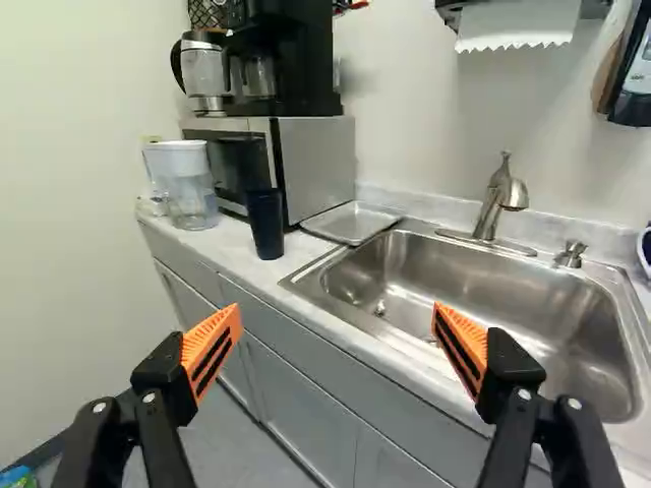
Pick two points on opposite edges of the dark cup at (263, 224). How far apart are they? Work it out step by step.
Real size ≈ 7.0 cm
Opposite edges: (252, 226), (282, 223)
Size in pixels = √((282 − 252)² + (226 − 223)²) = 30 px
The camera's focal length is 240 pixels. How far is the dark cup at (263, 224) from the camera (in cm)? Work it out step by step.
Depth = focal length × real size / size in pixels = 240 × 7.0 / 30 = 56.0 cm
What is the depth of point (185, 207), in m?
0.738
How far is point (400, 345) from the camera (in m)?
0.382
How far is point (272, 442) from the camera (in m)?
0.947
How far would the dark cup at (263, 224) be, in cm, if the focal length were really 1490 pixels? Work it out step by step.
Depth = focal length × real size / size in pixels = 1490 × 7.0 / 30 = 347.7 cm
